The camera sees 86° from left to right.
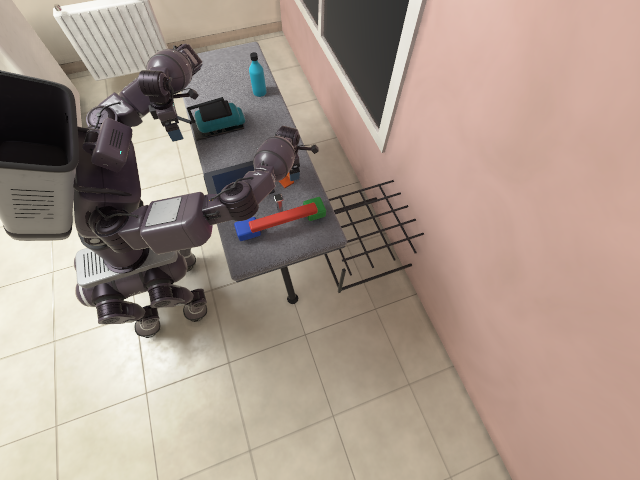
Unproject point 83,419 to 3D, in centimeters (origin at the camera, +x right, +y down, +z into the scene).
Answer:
(-122.5, 93.0, 179.2)

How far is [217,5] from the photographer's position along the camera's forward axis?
292.4 centimetres

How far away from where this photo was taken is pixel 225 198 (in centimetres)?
100.5

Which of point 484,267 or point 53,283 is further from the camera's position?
point 53,283

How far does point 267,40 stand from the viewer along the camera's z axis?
322.7 centimetres

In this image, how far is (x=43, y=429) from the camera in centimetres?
176.8

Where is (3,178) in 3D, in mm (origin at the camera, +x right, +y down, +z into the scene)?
(-773, -150, 845)

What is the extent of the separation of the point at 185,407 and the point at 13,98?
60.84 inches

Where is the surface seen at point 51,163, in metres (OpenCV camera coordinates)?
(-0.862, -0.246, 1.110)

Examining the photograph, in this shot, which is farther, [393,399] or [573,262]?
[393,399]

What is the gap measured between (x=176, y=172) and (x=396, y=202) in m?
1.60

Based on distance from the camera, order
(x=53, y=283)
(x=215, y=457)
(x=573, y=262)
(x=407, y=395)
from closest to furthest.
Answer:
(x=573, y=262) < (x=215, y=457) < (x=407, y=395) < (x=53, y=283)

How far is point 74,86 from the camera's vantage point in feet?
9.02

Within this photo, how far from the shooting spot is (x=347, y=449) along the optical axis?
1.75 meters

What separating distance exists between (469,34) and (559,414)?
134.2cm

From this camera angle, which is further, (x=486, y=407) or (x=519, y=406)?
(x=486, y=407)

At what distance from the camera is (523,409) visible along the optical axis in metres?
1.44

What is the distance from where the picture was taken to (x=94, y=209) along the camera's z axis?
3.448 ft

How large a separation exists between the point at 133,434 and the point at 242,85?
1.85 metres

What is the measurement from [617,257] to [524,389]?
772mm

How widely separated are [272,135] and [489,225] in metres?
0.98

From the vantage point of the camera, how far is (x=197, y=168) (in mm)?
2539

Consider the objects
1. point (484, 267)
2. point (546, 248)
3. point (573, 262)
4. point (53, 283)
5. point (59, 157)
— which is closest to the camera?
point (573, 262)
